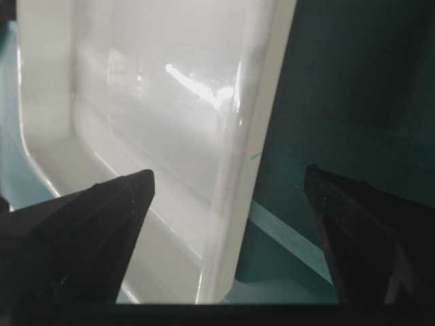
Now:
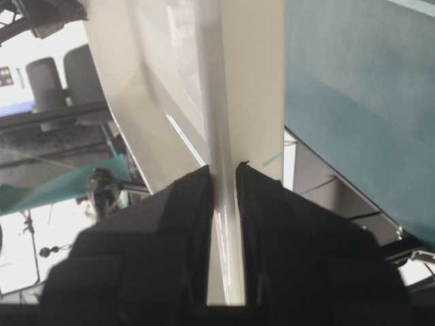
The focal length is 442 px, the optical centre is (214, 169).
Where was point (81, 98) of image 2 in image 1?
out of view
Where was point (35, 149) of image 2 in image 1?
out of view
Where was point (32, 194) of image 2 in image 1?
out of view
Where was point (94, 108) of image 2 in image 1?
out of view
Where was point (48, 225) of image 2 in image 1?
out of view
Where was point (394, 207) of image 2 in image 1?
out of view
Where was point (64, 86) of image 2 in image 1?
out of view
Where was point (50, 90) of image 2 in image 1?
out of view
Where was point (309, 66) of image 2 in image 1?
[9, 141]
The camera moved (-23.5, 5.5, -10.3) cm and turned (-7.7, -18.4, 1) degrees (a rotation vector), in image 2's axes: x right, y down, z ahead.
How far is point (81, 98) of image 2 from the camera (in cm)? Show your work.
Same point in image 1: out of view, so can't triangulate
Estimated depth ≈ 243.3 cm
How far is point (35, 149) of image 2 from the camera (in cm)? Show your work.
Same point in image 1: out of view, so can't triangulate
Estimated depth ≈ 385.5 cm
